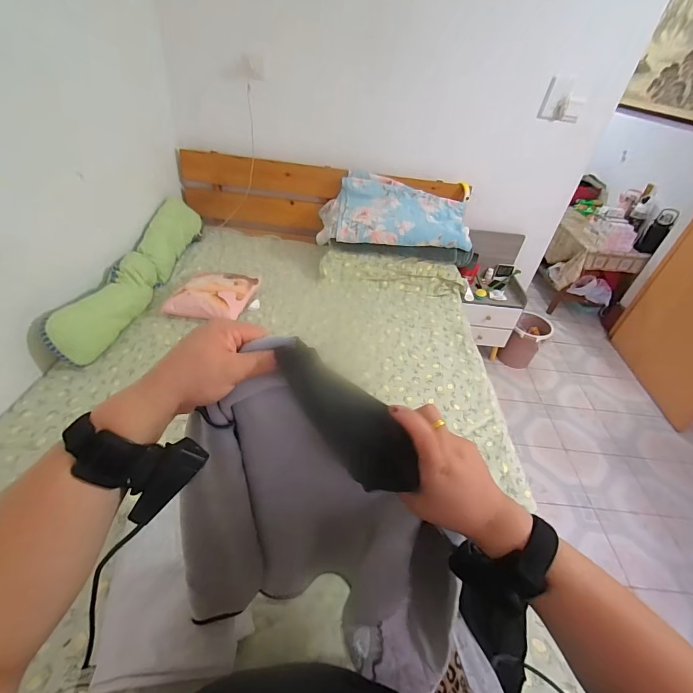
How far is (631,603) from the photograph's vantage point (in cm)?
28.7

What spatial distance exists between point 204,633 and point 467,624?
0.50 metres

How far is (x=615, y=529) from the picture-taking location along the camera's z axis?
4.564 ft

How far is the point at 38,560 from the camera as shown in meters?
0.24

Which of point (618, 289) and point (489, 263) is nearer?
point (489, 263)

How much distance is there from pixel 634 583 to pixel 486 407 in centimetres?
79.3

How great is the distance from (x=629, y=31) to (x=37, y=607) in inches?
82.19

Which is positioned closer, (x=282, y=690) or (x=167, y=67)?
(x=282, y=690)

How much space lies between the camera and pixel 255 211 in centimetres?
188.1

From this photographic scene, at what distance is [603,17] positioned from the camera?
1303mm

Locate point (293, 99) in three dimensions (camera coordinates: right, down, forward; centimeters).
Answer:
(-24.1, -112.7, 163.9)

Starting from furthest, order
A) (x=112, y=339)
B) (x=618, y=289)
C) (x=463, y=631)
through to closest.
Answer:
(x=618, y=289) → (x=112, y=339) → (x=463, y=631)

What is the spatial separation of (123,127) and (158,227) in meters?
0.42

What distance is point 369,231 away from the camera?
62.38 inches

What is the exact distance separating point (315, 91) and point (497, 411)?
63.32 inches

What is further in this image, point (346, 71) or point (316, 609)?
point (346, 71)

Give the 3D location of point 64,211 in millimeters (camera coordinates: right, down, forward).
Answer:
(-966, -464, 1229)

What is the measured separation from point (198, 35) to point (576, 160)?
67.01 inches

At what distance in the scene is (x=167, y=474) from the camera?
11.92 inches

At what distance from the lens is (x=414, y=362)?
132.9 cm

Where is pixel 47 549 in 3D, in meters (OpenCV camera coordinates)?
(-0.204, 0.138, 0.245)

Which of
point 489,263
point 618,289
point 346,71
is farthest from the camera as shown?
point 618,289

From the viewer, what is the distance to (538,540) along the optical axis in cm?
32.2
